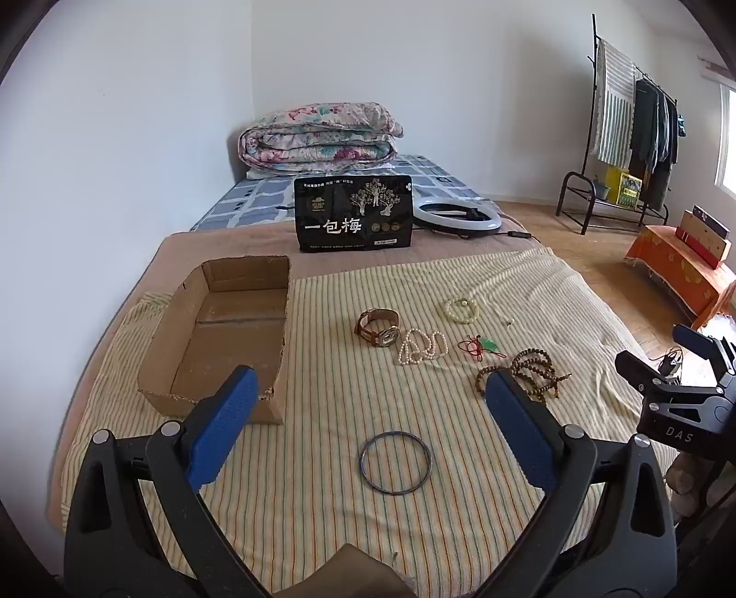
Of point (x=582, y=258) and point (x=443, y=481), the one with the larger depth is point (x=582, y=258).
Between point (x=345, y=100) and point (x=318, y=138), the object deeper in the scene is point (x=345, y=100).
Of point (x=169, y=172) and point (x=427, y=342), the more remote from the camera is point (x=169, y=172).
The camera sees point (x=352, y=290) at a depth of 465 millimeters.
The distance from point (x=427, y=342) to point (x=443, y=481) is 191 millimeters.
